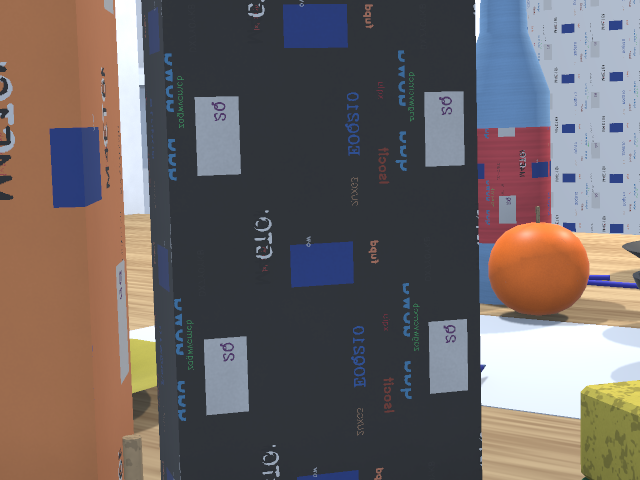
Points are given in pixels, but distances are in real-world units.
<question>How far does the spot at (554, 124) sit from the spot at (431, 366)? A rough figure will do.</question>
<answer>It's about 4010 mm.</answer>
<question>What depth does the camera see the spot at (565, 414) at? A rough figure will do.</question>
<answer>Estimated at 504 mm.</answer>
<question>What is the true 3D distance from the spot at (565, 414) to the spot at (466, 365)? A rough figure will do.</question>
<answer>That's roughly 168 mm.</answer>
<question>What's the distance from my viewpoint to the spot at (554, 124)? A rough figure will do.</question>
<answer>Estimated at 4257 mm.</answer>
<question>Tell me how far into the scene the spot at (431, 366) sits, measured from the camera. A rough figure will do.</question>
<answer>Roughly 348 mm from the viewpoint.</answer>
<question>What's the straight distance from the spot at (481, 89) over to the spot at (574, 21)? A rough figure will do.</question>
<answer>They're about 3531 mm apart.</answer>
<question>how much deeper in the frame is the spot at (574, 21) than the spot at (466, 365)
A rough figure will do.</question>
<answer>Approximately 3829 mm.</answer>
